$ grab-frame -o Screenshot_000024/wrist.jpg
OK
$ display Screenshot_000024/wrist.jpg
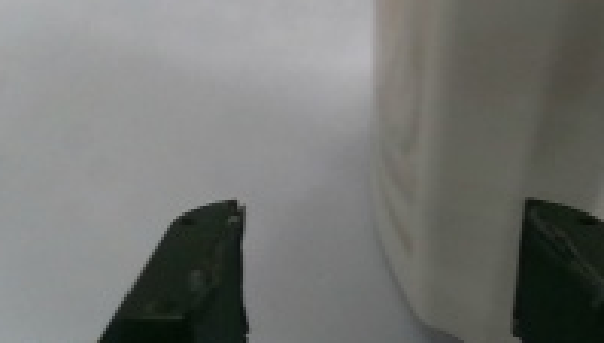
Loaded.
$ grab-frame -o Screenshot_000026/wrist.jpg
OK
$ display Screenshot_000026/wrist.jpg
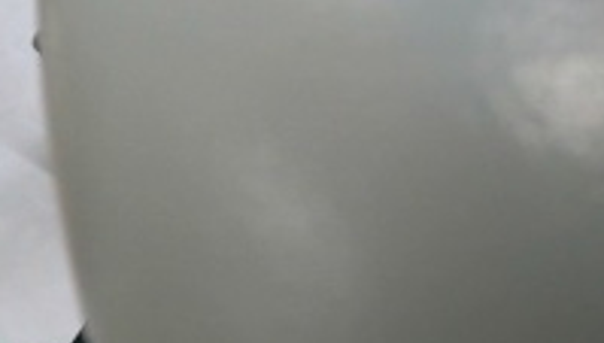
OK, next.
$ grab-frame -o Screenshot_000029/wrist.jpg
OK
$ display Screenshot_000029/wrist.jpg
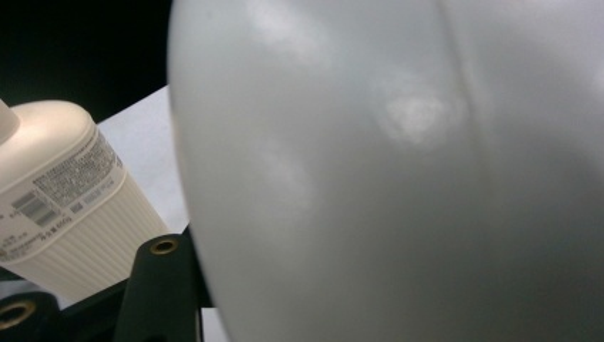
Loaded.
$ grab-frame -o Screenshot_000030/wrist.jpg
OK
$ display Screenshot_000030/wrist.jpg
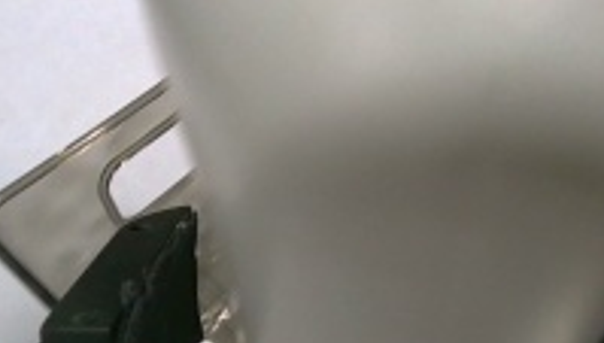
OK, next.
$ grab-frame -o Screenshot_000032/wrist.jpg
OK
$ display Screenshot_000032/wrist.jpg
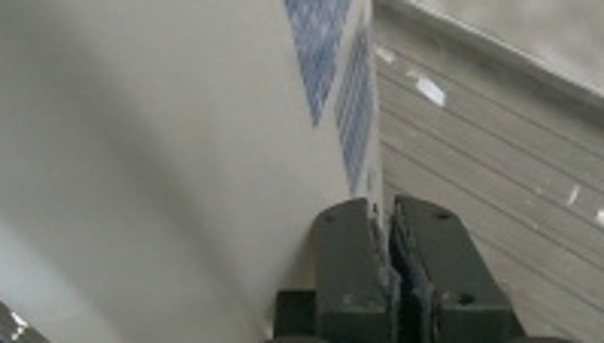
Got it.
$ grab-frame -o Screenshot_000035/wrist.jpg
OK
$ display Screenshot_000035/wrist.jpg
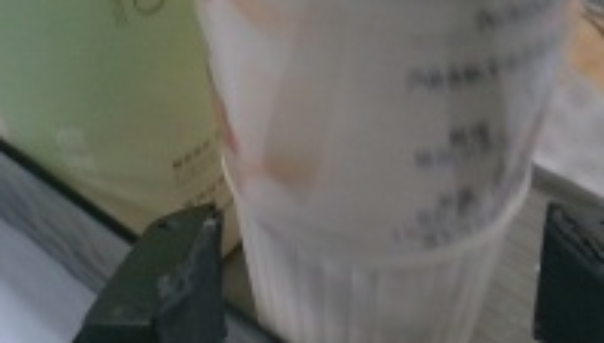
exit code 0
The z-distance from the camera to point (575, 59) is 0.227 meters.
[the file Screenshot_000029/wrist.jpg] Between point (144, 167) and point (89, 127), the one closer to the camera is point (89, 127).
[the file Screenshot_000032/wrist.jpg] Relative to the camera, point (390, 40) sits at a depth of 0.211 meters.
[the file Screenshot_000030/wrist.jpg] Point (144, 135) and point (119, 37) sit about 0.155 meters from each other.
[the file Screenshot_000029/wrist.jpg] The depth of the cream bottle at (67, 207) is 0.206 meters.
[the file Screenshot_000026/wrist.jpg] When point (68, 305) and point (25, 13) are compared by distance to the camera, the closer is point (68, 305).
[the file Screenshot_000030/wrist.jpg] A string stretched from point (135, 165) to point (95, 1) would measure 0.126 meters.
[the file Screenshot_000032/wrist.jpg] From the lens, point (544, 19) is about 0.186 meters away.
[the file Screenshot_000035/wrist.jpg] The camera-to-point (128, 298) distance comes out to 0.077 meters.
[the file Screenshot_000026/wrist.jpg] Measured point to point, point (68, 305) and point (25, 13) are 0.270 meters apart.
